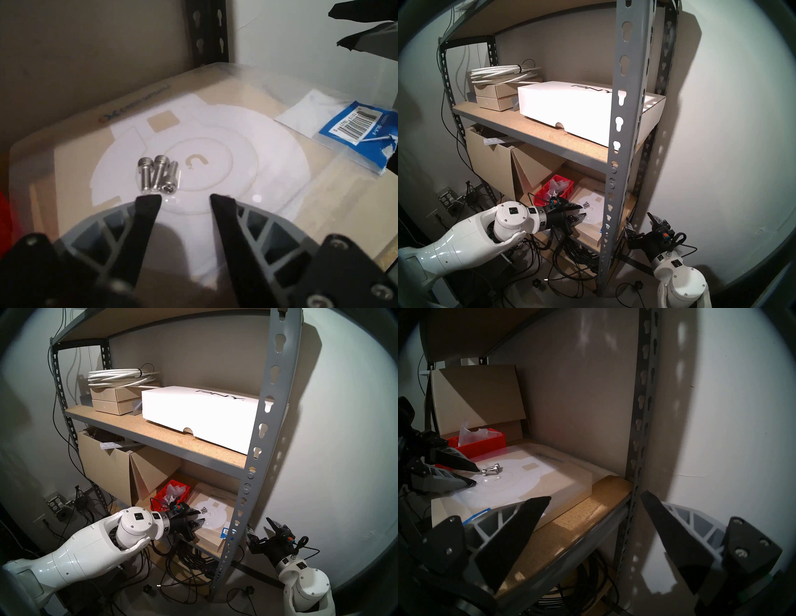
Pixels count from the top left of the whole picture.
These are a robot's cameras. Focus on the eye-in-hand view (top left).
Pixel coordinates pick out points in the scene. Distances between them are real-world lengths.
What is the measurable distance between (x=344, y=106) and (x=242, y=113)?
0.07m

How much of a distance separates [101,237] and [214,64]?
22.7 cm

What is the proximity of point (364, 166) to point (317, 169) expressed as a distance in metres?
0.03

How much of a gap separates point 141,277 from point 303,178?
0.10 meters

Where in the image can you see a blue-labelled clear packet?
(361,129)

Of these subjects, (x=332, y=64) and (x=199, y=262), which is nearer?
(x=199, y=262)

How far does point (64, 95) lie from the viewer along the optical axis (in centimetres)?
27.6

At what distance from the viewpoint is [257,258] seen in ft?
0.26

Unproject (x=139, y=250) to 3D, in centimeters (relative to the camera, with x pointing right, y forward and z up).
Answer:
(-2.2, 8.8, -3.7)

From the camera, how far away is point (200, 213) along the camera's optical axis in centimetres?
12.3

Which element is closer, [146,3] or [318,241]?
[318,241]

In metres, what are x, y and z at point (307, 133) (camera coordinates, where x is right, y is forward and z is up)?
(0.073, 0.156, 0.013)

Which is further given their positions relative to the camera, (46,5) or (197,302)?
(46,5)

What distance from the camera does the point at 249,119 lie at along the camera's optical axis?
0.18 meters

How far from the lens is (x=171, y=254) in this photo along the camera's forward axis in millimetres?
109

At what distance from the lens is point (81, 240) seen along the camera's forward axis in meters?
0.09

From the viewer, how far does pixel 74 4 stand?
0.22m

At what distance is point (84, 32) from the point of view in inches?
9.70

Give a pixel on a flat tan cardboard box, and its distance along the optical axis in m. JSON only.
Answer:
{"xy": [330, 200], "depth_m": 0.119}
